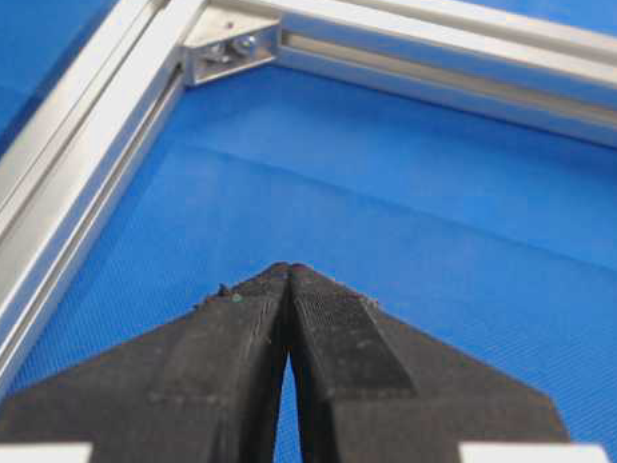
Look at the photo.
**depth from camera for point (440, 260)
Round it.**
29 cm

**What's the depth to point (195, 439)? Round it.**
7 cm

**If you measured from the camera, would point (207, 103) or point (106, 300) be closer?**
point (106, 300)

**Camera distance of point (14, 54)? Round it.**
34 cm

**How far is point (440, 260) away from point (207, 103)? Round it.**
11 cm

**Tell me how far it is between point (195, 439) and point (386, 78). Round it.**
28 cm

